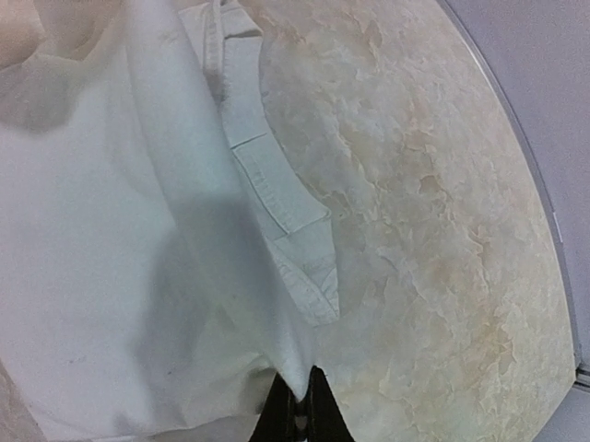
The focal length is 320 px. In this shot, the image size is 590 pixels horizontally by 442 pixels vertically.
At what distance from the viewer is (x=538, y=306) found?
0.26 meters

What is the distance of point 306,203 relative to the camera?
0.658ft

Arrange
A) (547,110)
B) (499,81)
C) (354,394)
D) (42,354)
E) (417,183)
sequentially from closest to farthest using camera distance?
(42,354)
(354,394)
(417,183)
(547,110)
(499,81)

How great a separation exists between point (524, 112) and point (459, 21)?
0.404ft

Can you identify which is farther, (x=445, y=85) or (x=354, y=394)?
(x=445, y=85)

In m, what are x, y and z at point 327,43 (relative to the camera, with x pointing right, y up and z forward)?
(0.024, 0.134, 0.213)

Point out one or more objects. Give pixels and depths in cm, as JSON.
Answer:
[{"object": "cloth", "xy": [111, 230], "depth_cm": 13.8}]

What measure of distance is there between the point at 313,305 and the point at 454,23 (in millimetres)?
310

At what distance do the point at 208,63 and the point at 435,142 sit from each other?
0.18m

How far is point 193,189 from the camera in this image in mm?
144

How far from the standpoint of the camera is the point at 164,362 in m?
0.14

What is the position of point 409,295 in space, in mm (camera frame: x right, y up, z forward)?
(83, -55, 217)

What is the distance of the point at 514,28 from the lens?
225 mm

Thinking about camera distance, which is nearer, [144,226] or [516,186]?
[144,226]

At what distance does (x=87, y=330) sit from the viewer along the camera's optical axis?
13.2 cm

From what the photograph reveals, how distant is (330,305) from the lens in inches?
7.87

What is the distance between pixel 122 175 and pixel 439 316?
0.782 feet

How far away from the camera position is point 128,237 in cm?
14.0
